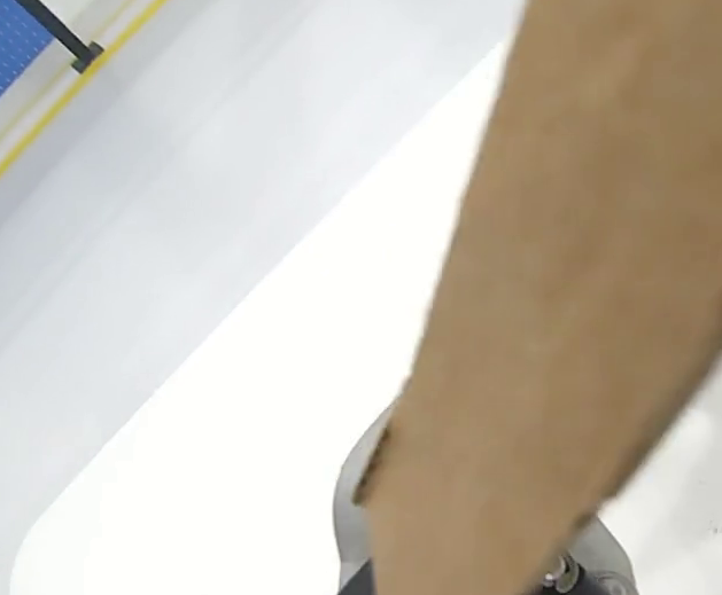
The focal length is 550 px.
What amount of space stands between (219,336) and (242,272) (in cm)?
121.4

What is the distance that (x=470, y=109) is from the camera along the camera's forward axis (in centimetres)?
41.4

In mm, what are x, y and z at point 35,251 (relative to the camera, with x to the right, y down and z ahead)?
(-1096, -141, 2171)

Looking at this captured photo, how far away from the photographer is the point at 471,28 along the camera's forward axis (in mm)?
1671

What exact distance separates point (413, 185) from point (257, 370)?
0.540 ft

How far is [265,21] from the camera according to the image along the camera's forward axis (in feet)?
7.21

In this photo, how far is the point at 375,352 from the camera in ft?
1.14

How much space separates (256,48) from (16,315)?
1179 mm

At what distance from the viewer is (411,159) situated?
0.42 metres

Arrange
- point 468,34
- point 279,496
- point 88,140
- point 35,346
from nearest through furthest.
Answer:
point 279,496 → point 468,34 → point 35,346 → point 88,140

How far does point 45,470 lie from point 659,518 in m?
1.74

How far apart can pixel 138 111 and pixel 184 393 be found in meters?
2.12

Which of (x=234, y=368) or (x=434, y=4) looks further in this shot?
(x=434, y=4)

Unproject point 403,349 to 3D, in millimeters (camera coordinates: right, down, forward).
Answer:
(25, 30, 337)

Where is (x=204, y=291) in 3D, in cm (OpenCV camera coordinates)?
(-41.7, -0.8, 164.7)

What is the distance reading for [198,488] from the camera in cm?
36.0

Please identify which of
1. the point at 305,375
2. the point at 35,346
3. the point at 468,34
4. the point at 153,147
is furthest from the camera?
the point at 153,147

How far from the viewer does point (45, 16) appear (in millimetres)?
2623

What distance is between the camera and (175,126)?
6.987 ft

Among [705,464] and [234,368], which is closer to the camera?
[705,464]

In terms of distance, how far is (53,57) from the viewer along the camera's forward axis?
8.978ft

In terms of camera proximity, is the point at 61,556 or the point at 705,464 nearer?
the point at 705,464

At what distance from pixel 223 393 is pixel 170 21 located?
2503 mm
